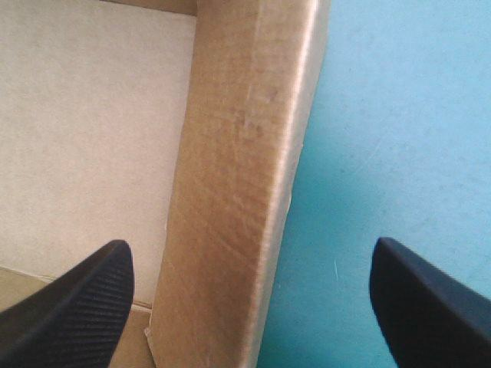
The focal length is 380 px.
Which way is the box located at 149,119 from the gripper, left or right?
left
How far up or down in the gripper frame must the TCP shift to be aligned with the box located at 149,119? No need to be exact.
2 centimetres up
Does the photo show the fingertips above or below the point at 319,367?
above
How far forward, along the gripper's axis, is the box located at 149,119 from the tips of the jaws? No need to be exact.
11 centimetres
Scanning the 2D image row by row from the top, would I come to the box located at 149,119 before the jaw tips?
yes
